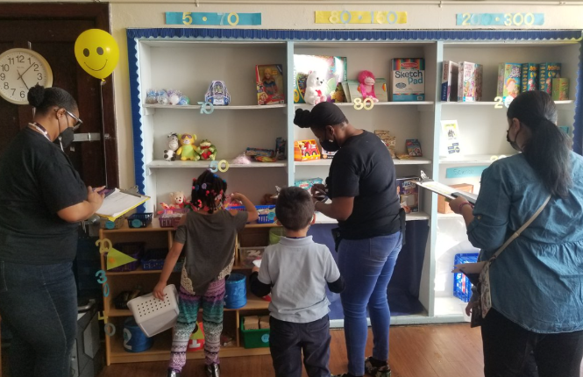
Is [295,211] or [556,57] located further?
[556,57]

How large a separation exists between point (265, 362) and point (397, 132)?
1.79 m

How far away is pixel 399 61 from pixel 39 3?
89.0 inches

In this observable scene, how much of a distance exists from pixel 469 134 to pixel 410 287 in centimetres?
120

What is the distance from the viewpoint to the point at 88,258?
2.94 metres

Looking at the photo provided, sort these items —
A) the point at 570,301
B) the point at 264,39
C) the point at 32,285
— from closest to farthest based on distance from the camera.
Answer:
1. the point at 570,301
2. the point at 32,285
3. the point at 264,39

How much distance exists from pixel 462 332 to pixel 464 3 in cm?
211

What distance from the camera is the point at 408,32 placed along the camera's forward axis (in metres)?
2.83

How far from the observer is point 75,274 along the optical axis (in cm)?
297

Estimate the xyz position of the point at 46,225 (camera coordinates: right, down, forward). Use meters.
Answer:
(-0.93, 0.14, 1.73)

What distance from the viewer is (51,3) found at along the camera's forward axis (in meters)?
2.68

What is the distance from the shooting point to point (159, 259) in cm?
277

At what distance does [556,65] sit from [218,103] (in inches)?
89.7

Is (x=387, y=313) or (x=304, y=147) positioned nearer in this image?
(x=387, y=313)

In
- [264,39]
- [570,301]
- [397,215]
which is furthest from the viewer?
[264,39]

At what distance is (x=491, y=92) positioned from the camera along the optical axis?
3.26 m

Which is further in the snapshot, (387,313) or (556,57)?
(556,57)

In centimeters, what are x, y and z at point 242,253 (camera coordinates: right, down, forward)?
(-31, 42, 291)

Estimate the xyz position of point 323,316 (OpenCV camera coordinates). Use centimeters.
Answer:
(13, 52, 186)

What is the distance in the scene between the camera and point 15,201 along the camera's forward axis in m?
1.68

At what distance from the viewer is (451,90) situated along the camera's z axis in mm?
2964

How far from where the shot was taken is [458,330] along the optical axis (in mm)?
3051

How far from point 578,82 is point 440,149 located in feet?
3.09
